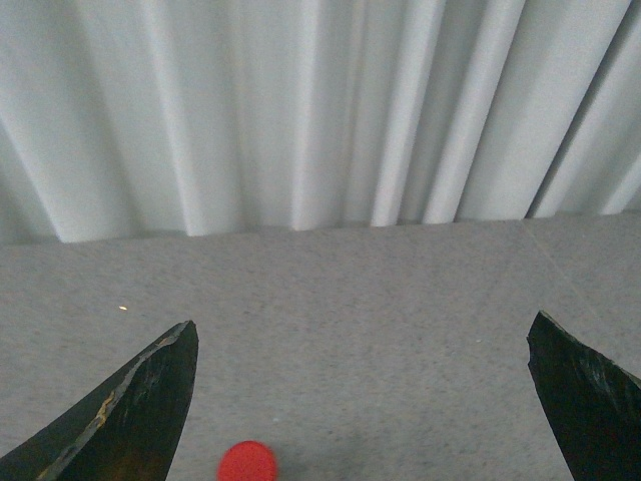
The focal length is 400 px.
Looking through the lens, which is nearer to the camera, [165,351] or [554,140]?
[165,351]

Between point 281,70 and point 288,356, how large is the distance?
1.013 feet

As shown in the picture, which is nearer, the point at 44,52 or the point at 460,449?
the point at 460,449

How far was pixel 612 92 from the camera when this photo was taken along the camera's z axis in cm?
50.8

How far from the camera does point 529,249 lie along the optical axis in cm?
56.7

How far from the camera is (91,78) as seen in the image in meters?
0.417

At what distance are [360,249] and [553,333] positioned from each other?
45.9 centimetres

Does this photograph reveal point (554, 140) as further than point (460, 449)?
Yes

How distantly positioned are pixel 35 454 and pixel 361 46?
0.474 meters

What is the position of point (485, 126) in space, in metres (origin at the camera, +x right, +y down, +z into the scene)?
(0.221, -0.160, 0.533)

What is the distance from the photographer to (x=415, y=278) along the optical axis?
509 mm

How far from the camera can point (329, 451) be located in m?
0.338

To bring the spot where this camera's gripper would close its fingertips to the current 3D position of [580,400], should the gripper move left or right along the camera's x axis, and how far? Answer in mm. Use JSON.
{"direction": "right", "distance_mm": 44}

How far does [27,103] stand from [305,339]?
37.7cm

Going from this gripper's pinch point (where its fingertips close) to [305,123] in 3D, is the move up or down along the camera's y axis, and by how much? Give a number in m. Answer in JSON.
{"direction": "up", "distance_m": 0.166}

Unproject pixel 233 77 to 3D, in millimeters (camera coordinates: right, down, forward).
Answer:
(-96, -187, 441)

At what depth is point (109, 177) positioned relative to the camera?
48.8cm

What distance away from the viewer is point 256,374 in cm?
39.1

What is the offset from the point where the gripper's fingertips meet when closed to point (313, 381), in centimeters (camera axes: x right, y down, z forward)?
(-1.5, 11.0, 28.7)

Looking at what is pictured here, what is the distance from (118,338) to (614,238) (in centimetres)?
68.8

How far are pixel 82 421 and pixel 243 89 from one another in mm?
441

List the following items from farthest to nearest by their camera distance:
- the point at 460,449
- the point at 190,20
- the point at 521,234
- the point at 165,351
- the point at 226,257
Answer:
the point at 521,234 > the point at 226,257 > the point at 190,20 > the point at 460,449 > the point at 165,351

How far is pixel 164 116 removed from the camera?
433 millimetres

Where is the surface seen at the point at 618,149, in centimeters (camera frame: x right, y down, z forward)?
(44.3, -14.3, 58.8)

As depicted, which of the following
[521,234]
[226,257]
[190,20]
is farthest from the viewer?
[521,234]

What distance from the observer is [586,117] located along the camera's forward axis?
20.76 inches

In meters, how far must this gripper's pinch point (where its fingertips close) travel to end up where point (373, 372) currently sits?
0.319
